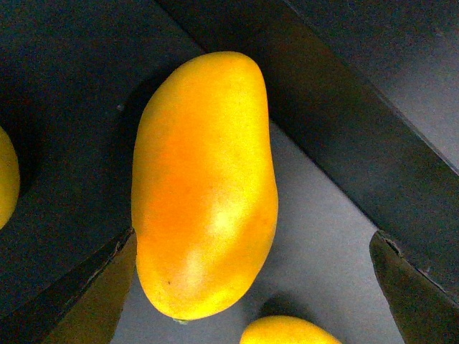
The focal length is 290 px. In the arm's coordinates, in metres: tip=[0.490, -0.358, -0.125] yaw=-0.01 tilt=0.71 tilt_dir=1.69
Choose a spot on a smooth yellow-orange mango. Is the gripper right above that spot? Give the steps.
Smooth yellow-orange mango: at (204, 186)
Going straight down, the gripper lands at: (252, 238)
Offset right in the picture: about -0.017 m
Offset up in the picture: about 0.019 m
Picture right, in the arm's axes = (cos(yaw), sin(yaw)) = (cos(-0.01), sin(-0.01)) = (1.000, -0.010)
Picture up, in the arm's axes = (-sin(yaw), cos(yaw)) = (0.010, 1.000)
Move = offset right * picture right + offset up * picture up = -0.017 * (1.000, -0.010) + 0.019 * (0.010, 1.000) = (-0.017, 0.019) m
New position = tip + move = (0.490, -0.358) + (-0.017, 0.019) = (0.473, -0.339) m
Distance to move = sqrt((-0.017)^2 + 0.019^2) = 0.025 m
Lined up (within 0.02 m)? 0.025 >= 0.02, so no
